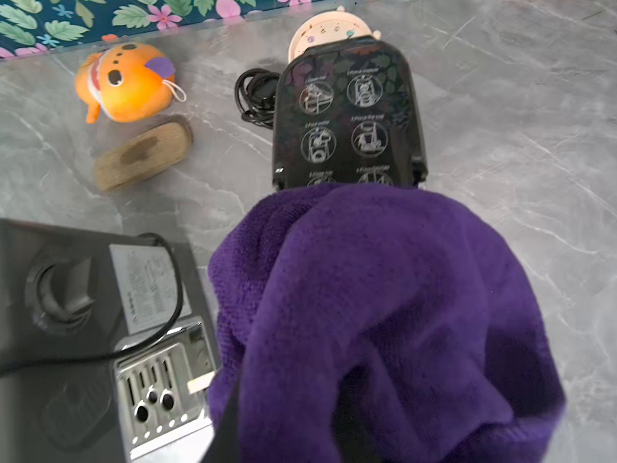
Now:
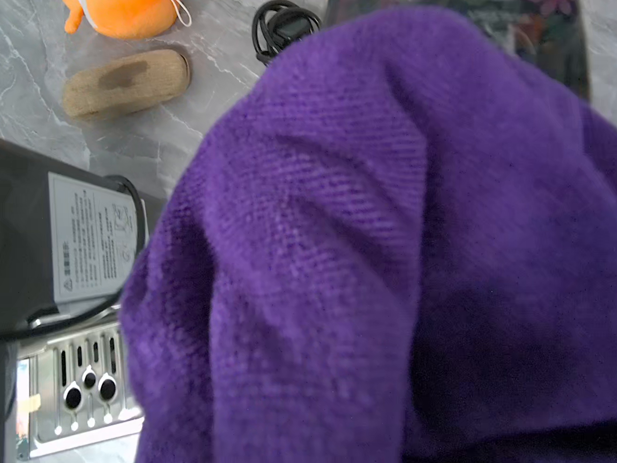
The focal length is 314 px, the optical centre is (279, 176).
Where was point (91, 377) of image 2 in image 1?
[153, 395]
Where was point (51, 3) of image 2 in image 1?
[70, 98]
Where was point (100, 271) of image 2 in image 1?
[153, 308]
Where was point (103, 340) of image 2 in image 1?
[158, 364]
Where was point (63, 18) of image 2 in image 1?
[82, 111]
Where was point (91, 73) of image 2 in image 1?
[113, 153]
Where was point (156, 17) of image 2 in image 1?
[158, 100]
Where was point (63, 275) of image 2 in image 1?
[131, 315]
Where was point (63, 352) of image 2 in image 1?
[128, 379]
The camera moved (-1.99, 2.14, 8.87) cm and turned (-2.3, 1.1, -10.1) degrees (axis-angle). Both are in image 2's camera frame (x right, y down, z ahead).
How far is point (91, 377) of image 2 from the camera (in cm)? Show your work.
In image 1: (153, 395)
Lens distortion: small, but non-square pixels can throw off triangulation
Depth ~ 30.7 cm
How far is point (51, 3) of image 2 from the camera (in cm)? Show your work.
In image 1: (70, 98)
Lens distortion: small, but non-square pixels can throw off triangulation
Depth ~ 48.4 cm
